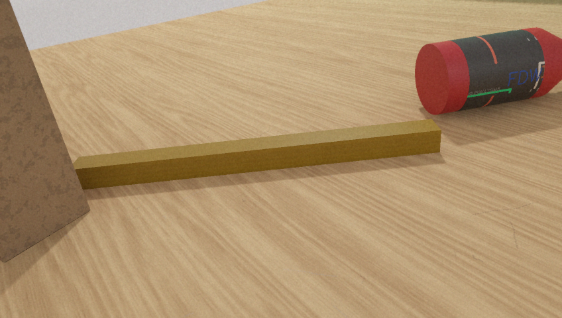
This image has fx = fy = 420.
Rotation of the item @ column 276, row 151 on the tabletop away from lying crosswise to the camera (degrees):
1
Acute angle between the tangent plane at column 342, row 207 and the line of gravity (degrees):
90
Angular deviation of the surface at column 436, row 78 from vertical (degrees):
0
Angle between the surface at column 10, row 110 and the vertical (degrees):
0
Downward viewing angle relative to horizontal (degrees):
28
